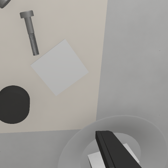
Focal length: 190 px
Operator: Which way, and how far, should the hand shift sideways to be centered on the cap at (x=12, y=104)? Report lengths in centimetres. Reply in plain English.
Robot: Lining my fingers up with the cap at (x=12, y=104) takes a sideways move of 5.5 centimetres to the left.
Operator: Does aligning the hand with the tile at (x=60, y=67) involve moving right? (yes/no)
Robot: Yes.
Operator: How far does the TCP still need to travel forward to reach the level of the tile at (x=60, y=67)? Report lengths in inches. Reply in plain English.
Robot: The gripper's remaining advance to be level with the tile at (x=60, y=67) is 8.9 inches.
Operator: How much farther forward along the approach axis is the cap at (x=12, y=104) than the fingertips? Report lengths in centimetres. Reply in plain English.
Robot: Looking down the gripper's axis, the fingertips are behind the cap at (x=12, y=104) by 19.1 centimetres.
